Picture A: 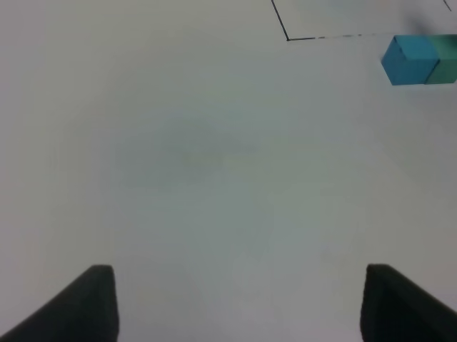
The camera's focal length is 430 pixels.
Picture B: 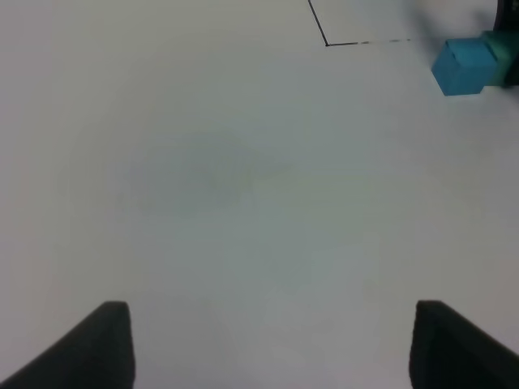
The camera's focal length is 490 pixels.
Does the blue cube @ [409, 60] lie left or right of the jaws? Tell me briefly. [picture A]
right
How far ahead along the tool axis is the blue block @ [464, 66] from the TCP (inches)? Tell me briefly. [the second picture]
Estimated 13.6 in.
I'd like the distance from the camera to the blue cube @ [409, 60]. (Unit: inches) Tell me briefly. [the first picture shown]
That's 17.3 in.
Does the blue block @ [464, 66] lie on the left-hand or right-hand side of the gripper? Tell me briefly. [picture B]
Right, no doubt.
